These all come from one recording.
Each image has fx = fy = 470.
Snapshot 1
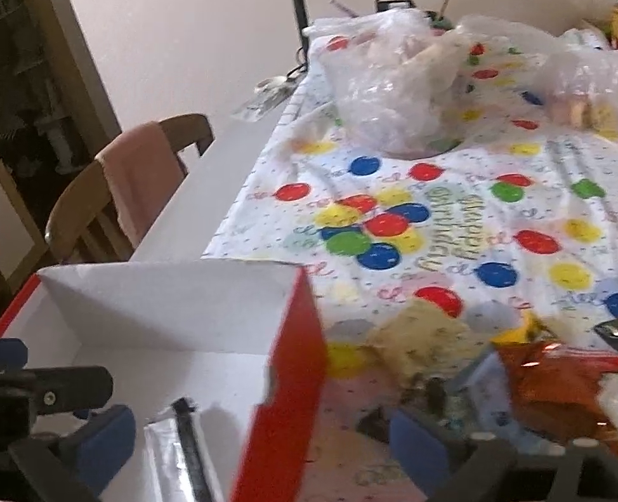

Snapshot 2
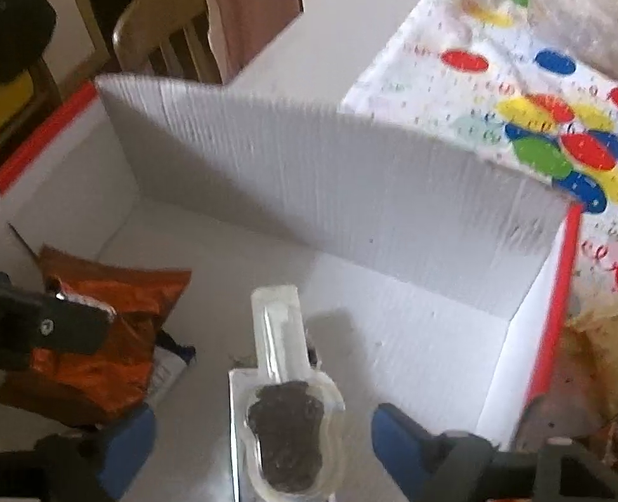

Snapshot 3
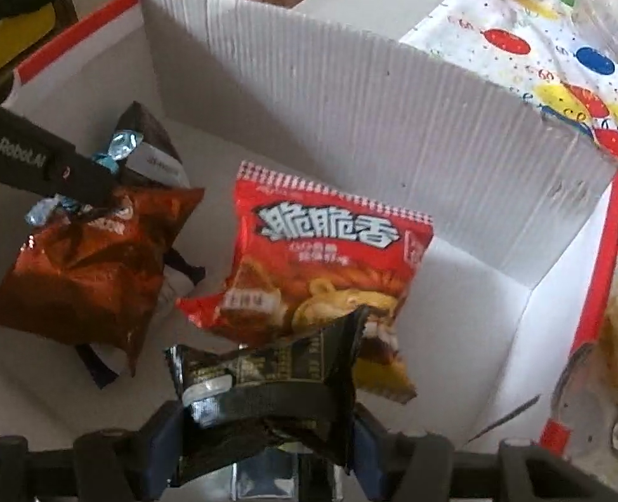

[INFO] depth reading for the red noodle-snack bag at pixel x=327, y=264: 185mm.
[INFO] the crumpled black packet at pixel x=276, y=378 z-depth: 127mm.
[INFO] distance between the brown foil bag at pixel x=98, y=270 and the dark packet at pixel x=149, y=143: 93mm.
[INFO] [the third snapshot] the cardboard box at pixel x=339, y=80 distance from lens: 226mm.
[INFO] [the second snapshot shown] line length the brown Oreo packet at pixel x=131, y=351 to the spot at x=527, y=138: 334mm.
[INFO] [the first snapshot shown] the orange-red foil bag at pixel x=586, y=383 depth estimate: 268mm.
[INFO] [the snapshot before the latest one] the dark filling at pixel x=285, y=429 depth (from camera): 203mm.
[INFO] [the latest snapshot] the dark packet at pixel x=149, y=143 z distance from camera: 249mm.
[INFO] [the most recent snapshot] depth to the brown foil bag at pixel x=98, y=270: 186mm.
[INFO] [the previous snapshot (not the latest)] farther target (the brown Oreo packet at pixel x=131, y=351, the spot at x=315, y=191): The spot at x=315, y=191.
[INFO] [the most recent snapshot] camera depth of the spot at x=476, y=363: 226mm.
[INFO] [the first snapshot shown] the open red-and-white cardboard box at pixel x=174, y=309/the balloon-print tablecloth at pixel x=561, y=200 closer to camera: The open red-and-white cardboard box.
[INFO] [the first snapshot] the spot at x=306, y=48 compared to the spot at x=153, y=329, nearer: The spot at x=153, y=329.
